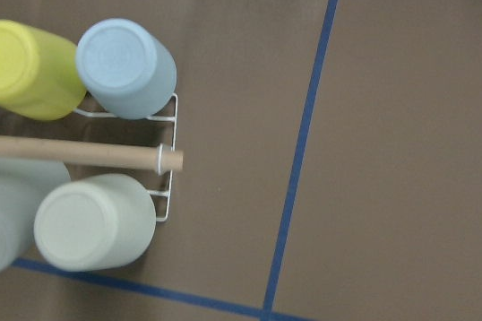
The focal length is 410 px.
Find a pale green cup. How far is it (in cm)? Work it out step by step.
Pixel: (95, 231)
Edges: (88, 178), (100, 269)
Size in pixels = sqrt((100 - 88)^2 + (269 - 178)^2) = 92 px
Actual size ≈ 6.2 cm
Distance from the camera = focal length * actual size / size in pixels = 410 * 6.2 / 92 = 27.6 cm
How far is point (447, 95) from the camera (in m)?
0.458
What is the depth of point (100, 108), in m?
0.435
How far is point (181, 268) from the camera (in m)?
0.426
